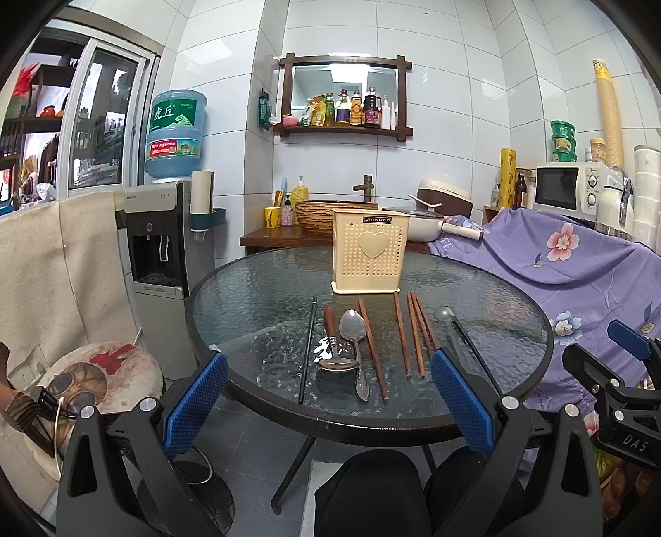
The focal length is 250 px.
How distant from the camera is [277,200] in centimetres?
135.4

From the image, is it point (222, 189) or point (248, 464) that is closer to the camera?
point (248, 464)

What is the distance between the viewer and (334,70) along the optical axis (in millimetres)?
1136

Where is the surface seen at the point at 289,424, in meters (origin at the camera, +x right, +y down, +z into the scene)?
(-0.039, 0.141, 0.212)

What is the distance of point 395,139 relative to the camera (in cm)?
125.3

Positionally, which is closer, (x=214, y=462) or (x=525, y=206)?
(x=214, y=462)

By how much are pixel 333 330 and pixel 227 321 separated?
6.42 inches

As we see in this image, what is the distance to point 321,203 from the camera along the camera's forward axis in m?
0.995

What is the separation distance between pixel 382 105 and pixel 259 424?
1665mm

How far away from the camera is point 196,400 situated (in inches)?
2.99

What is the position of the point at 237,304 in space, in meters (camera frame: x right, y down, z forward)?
(-0.162, 0.047, 0.421)

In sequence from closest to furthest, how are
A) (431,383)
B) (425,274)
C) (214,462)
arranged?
(431,383)
(425,274)
(214,462)

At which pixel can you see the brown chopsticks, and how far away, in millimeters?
(415, 334), 336 millimeters

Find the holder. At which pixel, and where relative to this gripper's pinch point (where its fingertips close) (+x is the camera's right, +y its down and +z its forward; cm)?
(370,250), offset (7.5, -8.4, 32.9)

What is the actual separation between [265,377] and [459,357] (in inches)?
9.47

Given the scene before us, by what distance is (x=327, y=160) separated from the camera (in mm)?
1326

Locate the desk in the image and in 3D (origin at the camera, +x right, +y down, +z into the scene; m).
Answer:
(256, 297), at (-0.137, 0.037, 0.457)

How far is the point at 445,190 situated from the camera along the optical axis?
3.637ft

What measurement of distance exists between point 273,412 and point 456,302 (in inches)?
15.56

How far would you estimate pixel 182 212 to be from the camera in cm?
81.6
